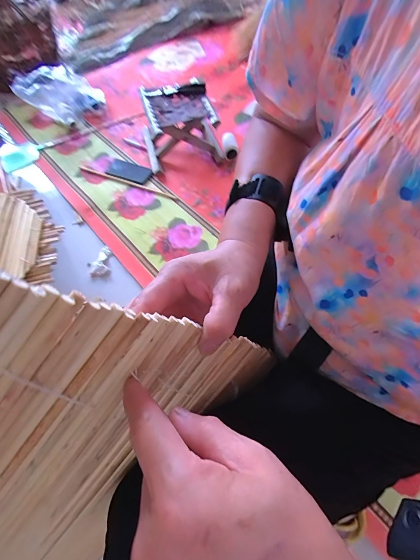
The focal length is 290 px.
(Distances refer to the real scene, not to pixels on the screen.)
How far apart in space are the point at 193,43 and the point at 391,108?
1649 mm

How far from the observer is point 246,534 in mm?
102

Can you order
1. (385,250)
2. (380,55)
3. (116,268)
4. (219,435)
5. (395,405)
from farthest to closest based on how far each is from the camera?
(116,268), (395,405), (385,250), (380,55), (219,435)

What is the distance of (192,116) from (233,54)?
2.438 feet

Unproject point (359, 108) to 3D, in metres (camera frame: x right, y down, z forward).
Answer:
(0.101, -0.115, 0.210)

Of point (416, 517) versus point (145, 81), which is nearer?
point (416, 517)

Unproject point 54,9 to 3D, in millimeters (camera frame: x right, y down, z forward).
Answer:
(-638, -1100, 1221)

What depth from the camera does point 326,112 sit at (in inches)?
10.25

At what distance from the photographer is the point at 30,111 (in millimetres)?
1159

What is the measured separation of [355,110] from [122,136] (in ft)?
3.612

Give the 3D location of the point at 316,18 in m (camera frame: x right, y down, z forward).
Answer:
(0.075, -0.184, 0.220)

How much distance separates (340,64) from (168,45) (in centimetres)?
156.1

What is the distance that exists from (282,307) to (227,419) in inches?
5.59

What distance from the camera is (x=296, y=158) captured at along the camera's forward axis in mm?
334

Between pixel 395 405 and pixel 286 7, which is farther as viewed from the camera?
pixel 395 405

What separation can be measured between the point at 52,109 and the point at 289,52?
3.670 feet

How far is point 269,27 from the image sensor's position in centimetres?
25.0

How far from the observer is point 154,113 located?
3.076ft

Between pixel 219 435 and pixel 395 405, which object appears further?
pixel 395 405

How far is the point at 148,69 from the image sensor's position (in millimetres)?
1335

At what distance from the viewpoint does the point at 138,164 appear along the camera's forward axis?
1.050 meters

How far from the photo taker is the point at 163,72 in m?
1.358

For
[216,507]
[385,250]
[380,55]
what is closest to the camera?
[216,507]
